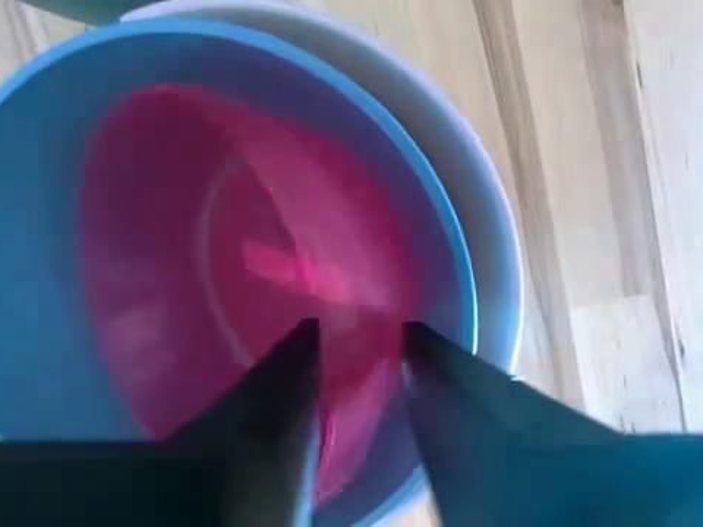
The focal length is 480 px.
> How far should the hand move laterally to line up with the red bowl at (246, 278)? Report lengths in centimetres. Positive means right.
-3.9
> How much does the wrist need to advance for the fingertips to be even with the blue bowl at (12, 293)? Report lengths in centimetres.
4.2
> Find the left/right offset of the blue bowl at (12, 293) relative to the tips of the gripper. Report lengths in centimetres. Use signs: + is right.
-10.9
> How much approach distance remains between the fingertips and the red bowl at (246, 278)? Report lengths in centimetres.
7.8
